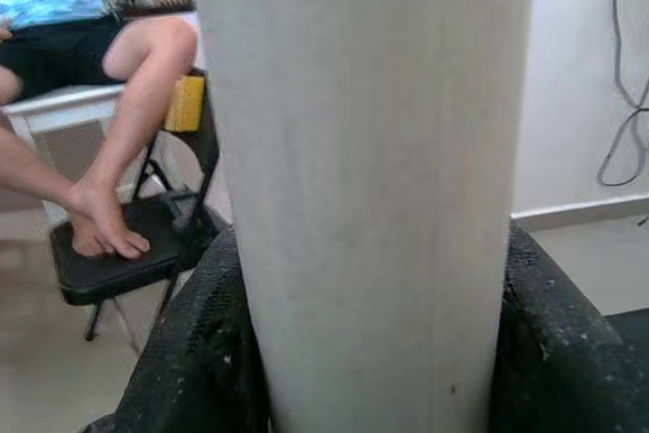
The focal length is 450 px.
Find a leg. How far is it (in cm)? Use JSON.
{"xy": [151, 52], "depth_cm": 94.8}
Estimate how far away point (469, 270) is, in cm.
5.5
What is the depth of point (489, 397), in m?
0.066
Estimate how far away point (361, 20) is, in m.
0.050
